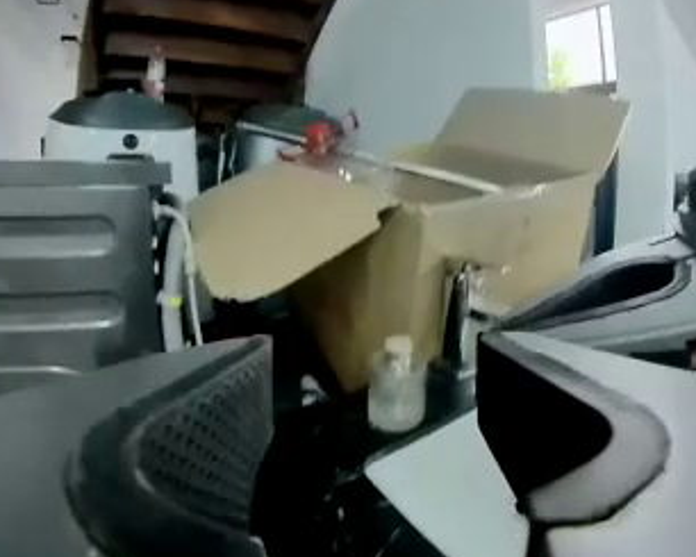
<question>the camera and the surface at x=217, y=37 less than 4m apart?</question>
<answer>yes</answer>
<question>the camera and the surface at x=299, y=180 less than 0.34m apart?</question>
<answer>no</answer>
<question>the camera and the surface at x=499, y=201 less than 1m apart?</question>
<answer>yes</answer>
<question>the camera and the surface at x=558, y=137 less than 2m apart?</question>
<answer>yes</answer>
